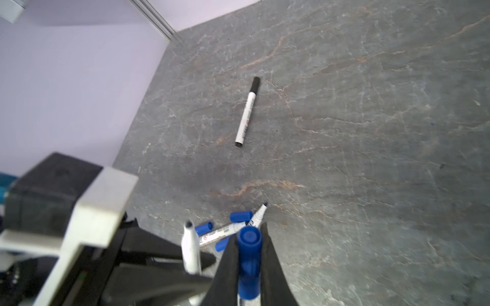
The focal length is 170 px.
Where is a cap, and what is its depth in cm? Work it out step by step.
Location: (242, 216)
Opposite edges: (229, 217), (252, 216)
Size in pixels = sqrt((252 - 229)**2 + (217 - 216)**2) = 23 px
Physical size ~ 3.7 cm
Depth = focal length * physical size / size in pixels = 170 * 3.7 / 23 = 27.3 cm
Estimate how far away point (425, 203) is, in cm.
17.8
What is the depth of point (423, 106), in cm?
20.4
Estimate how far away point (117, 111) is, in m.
0.57
